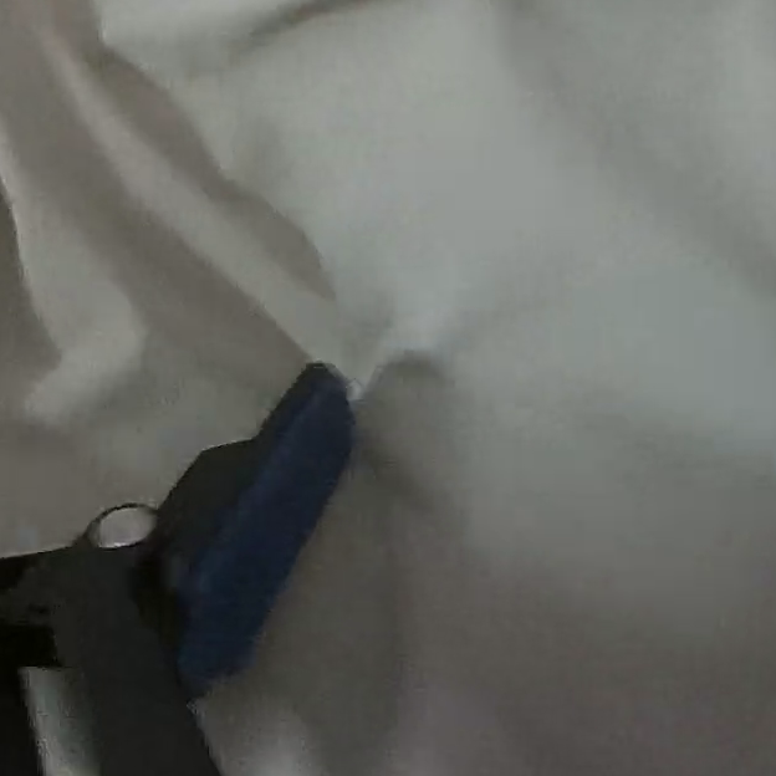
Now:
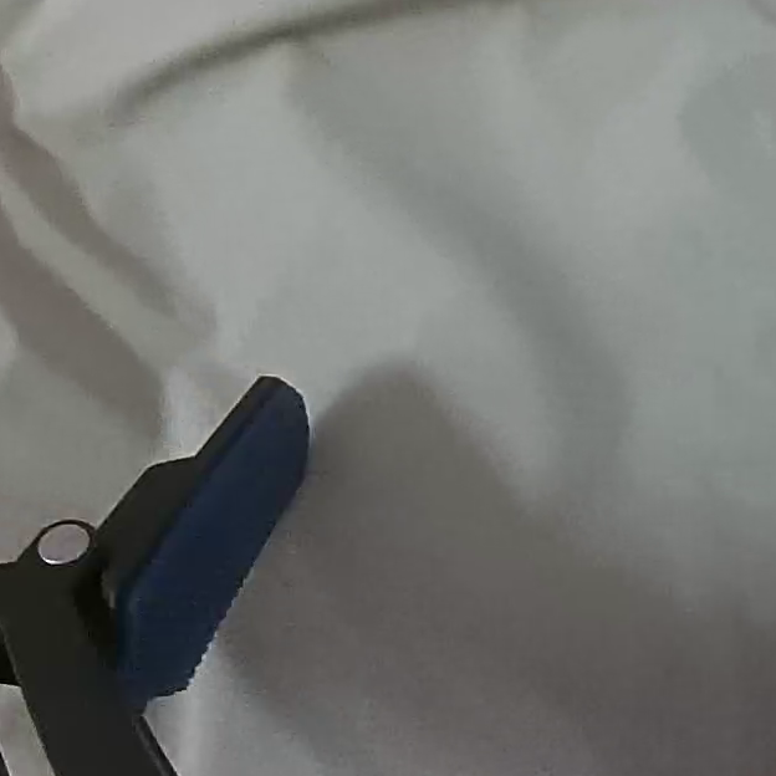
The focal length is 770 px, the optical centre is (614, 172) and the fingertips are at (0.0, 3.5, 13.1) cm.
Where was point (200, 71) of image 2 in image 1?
[356, 3]
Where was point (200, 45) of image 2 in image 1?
out of view
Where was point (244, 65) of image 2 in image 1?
[410, 0]
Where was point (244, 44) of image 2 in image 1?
out of view
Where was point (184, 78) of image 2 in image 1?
[332, 9]
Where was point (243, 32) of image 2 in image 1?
out of view
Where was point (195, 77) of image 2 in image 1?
[347, 9]
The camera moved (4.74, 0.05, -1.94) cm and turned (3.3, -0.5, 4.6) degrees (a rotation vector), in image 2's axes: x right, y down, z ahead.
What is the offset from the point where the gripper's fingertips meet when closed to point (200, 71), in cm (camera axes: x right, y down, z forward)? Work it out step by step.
Match in image 1: (356, 3)
Lens distortion: too large to triangulate
Estimated depth ~ 15.1 cm
Right of the camera ~ -9.1 cm
Down from the camera ~ -2.2 cm
From the fingertips = (right, down, depth) - fingertips = (-9.1, -2.2, 15.1) - (0.0, 3.5, 13.1) = (-9.1, -5.7, 2.0) cm
Would the fingertips close on that exact spot? no
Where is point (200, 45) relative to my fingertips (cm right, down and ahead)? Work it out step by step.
Match in image 1: out of view, so can't triangulate
Estimated depth ~ 14.9 cm
Right of the camera ~ -9.0 cm
Down from the camera ~ -2.8 cm
From the fingertips = (right, down, depth) - fingertips = (-9.0, -2.8, 14.9) - (0.0, 3.5, 13.1) = (-9.0, -6.3, 1.8) cm
Would the fingertips close on that exact spot? no
